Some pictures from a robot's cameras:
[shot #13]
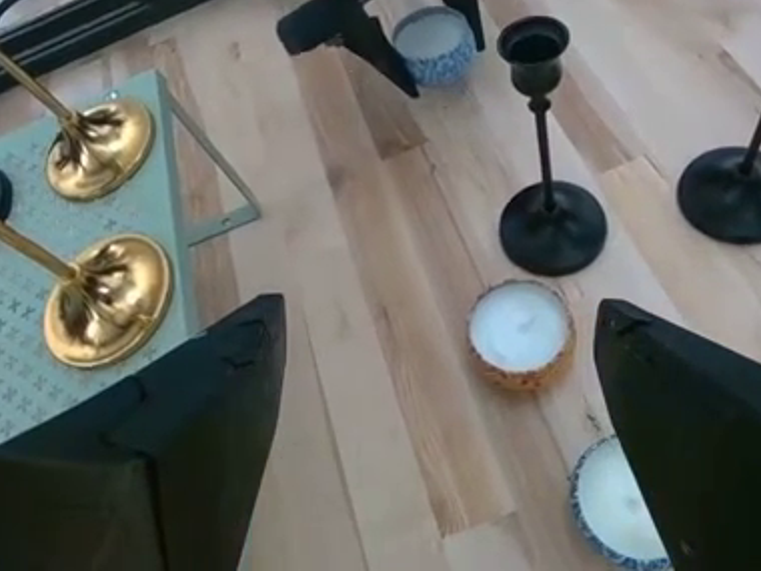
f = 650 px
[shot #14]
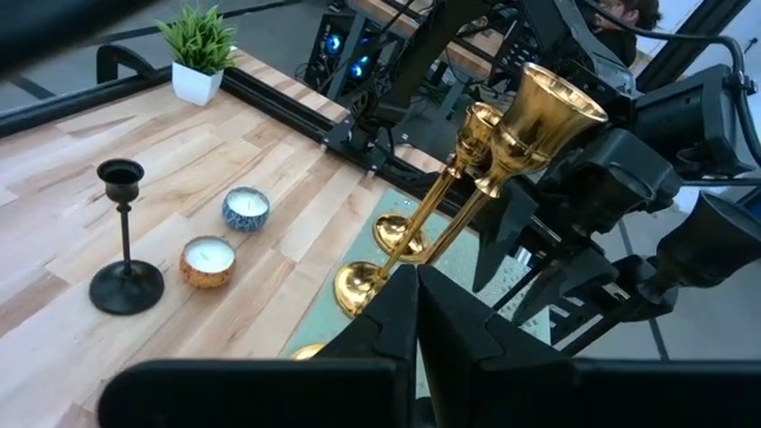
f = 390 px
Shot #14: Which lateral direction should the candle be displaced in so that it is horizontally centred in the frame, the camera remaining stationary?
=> right
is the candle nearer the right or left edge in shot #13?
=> right
